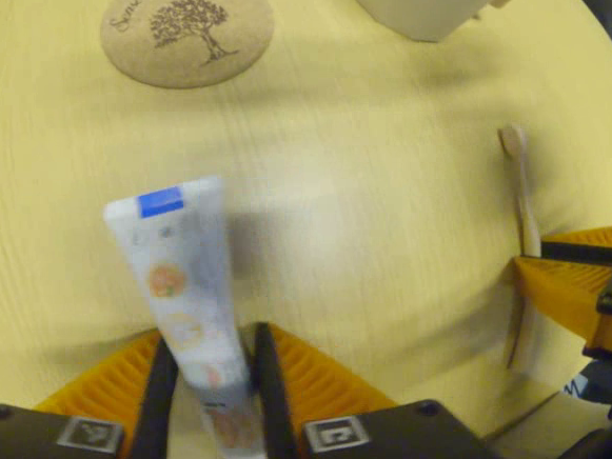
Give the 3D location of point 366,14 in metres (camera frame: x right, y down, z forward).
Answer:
(0.046, -0.141, 0.161)

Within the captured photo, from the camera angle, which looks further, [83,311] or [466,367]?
[466,367]

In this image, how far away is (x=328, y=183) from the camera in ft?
0.500

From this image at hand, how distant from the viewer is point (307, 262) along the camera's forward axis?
151mm

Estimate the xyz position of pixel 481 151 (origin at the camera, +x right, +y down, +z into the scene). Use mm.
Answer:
(109, -48, 178)

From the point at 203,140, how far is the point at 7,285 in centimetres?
12.7

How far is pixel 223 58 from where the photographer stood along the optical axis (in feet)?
0.454

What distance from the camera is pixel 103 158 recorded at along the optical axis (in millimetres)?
126

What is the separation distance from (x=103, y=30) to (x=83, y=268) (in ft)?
0.461

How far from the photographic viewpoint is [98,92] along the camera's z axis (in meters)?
0.123

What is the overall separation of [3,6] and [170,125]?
166mm

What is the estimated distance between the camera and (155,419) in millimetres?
76

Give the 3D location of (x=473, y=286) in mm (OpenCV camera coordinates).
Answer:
(100, 40, 179)

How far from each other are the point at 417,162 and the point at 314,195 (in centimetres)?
6.0

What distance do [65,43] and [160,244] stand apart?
0.462 feet

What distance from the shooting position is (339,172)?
6.06 inches

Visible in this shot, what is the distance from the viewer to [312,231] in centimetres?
15.1

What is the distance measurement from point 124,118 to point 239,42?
72mm

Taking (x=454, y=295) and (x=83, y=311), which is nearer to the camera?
(x=83, y=311)

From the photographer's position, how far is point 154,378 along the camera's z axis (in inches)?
3.80

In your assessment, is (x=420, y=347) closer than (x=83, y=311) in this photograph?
No
